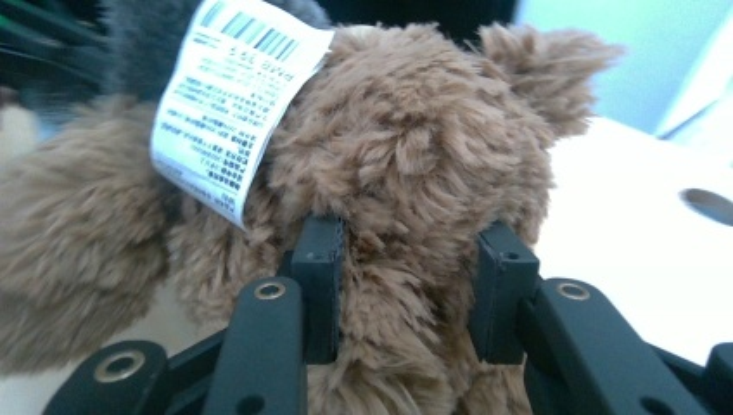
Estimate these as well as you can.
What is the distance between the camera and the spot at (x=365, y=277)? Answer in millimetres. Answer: The depth is 92mm.
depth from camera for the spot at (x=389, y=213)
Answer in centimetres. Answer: It's roughly 9cm from the lens.
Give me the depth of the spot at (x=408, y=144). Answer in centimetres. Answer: About 9cm from the camera.
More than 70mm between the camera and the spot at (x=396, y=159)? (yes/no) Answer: yes
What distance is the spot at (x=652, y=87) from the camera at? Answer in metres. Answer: 1.44m from the camera.
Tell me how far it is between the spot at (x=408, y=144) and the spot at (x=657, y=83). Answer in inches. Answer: That's roughly 70in.
